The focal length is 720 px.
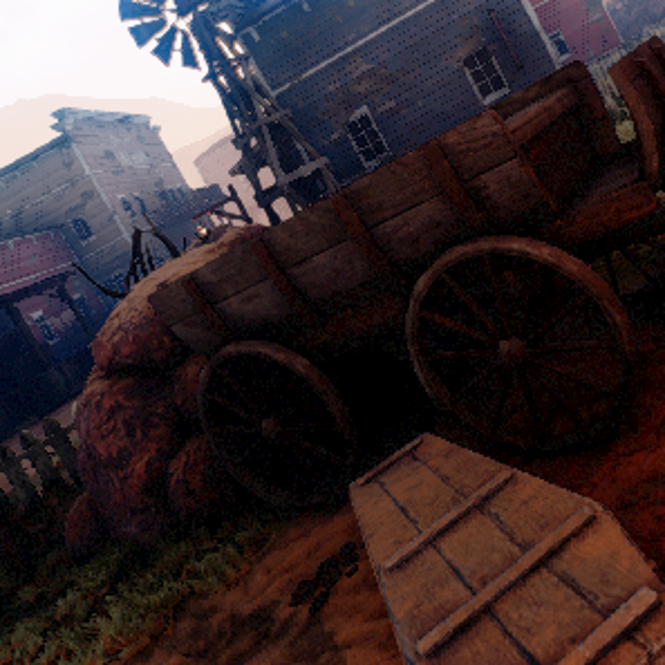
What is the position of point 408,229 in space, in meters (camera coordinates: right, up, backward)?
(0.40, 0.54, -3.56)

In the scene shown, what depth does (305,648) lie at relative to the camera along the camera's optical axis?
10.8 feet

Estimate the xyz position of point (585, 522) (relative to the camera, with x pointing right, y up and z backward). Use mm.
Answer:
(783, -559, -2236)

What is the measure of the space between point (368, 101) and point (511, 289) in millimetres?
18311

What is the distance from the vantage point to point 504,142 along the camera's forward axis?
304 cm

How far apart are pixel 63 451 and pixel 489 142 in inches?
245

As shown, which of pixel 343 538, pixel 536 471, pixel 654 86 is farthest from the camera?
pixel 343 538

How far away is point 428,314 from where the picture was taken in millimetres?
3594

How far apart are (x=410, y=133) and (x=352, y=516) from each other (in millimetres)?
17766

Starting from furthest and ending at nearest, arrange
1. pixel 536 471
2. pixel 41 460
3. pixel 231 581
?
pixel 41 460 > pixel 231 581 > pixel 536 471

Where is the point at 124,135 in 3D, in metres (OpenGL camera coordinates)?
(-13.51, 13.40, -48.09)

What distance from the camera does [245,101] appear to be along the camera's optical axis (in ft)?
53.6

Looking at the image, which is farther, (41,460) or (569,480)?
(41,460)

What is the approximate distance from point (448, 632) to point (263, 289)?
2.49 metres

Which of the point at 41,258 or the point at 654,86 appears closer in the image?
the point at 654,86

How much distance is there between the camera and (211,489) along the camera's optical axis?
17.9 feet

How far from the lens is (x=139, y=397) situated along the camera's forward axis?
5.84 meters

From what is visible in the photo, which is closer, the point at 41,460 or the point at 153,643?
the point at 153,643

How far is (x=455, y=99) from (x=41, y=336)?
24.4 metres

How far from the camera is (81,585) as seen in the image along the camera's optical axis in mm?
5814

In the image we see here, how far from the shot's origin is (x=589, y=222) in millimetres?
3091

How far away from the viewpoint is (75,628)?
15.7 feet

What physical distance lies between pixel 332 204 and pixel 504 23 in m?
17.7
